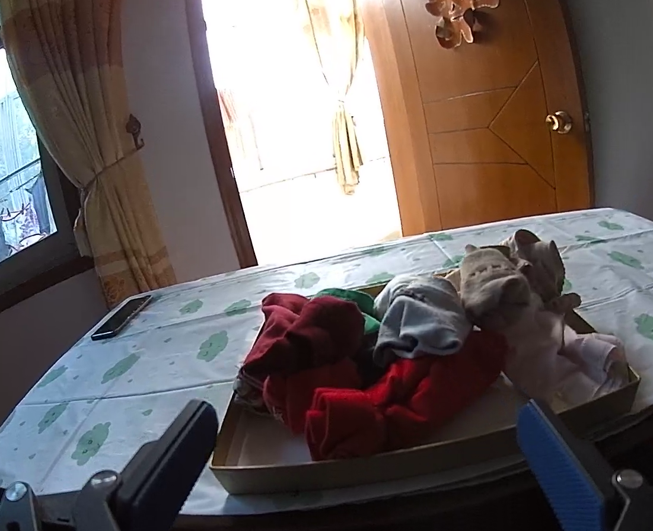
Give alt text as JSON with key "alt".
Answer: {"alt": "Crumpled clothes in a shallow box on a covered table, with a gripper in front and an open doorway behind"}
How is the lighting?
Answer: Strongly backlit, with an overexposed doorway and dim interior
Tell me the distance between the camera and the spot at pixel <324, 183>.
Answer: 249.3 cm.
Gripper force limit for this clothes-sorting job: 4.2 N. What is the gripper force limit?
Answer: The gripper force limit is 4.2 N.
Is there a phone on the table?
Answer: Yes, a dark phone is lying on the table.
